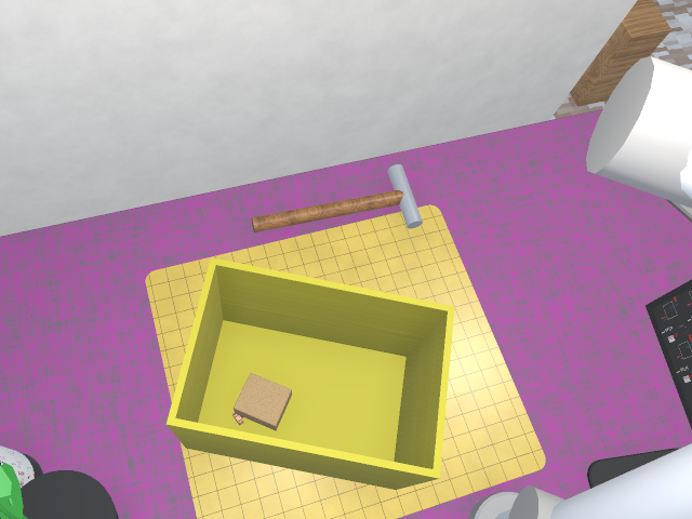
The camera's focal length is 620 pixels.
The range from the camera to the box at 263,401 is 85 cm.
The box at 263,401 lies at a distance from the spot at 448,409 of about 28 cm.
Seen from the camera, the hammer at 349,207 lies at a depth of 102 cm.
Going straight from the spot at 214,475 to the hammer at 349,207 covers 46 cm.
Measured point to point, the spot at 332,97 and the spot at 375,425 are 59 cm apart.
